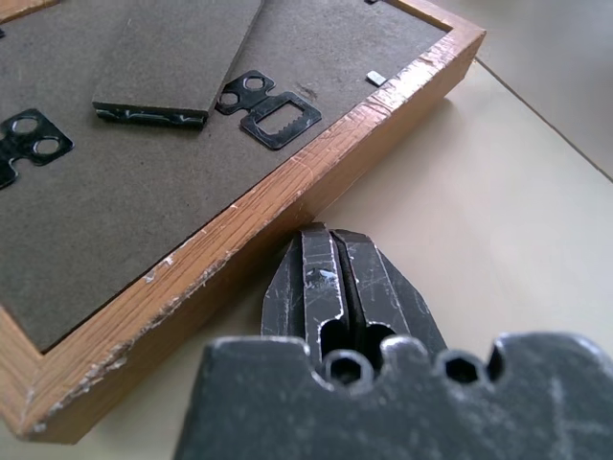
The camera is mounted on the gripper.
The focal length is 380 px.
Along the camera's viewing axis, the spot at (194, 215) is 8.9 centimetres out.
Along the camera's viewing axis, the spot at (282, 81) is 11.4 centimetres out.
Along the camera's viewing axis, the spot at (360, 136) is 10.3 centimetres out.
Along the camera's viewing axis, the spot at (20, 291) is 7.6 centimetres out.
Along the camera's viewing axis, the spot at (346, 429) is 4.1 centimetres out.
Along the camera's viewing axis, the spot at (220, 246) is 8.4 centimetres out.
